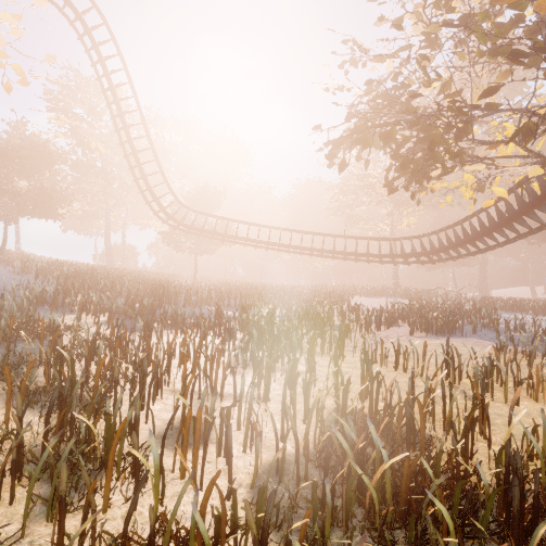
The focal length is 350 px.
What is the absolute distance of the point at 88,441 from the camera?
19.1 feet

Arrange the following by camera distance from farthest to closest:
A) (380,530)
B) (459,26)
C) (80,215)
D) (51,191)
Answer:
(80,215), (51,191), (459,26), (380,530)

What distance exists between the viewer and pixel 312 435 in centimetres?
667

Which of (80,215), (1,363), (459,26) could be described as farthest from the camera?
(80,215)

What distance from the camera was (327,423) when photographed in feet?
23.6

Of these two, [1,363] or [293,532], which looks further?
[1,363]

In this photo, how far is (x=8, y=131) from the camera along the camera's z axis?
45953 mm

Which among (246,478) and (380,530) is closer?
(380,530)

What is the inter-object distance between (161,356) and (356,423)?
6.58 m

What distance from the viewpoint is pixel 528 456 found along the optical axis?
582cm

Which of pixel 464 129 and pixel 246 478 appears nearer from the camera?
pixel 246 478

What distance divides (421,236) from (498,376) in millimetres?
15322

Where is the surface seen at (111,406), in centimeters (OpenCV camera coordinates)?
(-313, 254, 702)

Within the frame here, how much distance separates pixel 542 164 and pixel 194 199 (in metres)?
32.0

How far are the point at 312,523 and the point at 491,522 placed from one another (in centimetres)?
221

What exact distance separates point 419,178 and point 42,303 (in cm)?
1728

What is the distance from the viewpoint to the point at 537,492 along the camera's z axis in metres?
4.31

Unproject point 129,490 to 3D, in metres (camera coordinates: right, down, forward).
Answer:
(-1.88, 2.83, 4.86)

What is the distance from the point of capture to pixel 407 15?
14.5 meters

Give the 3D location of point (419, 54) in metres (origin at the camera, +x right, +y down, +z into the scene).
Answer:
(3.44, -5.14, 7.70)

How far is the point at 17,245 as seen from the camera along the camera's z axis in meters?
45.1

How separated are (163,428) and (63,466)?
10.00ft

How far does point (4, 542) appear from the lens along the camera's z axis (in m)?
3.98
